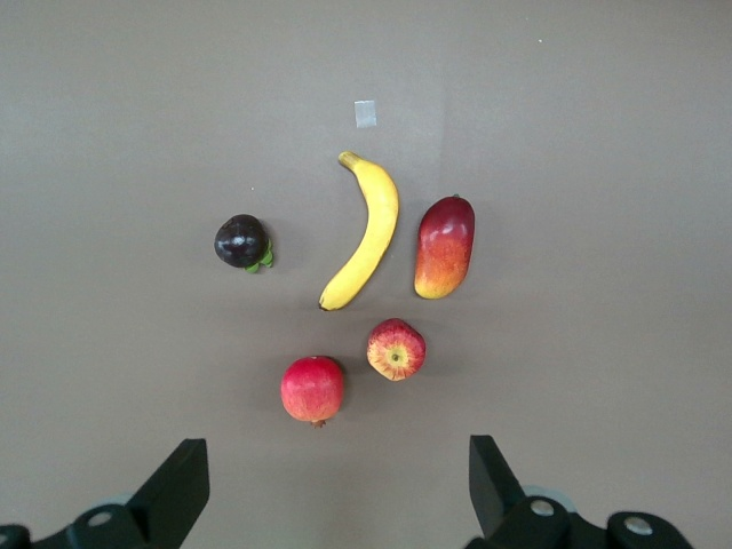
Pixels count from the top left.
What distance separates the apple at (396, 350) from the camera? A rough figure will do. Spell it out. Fifty-one centimetres
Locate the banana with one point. (370, 235)
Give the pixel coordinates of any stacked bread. Stacked bread not found
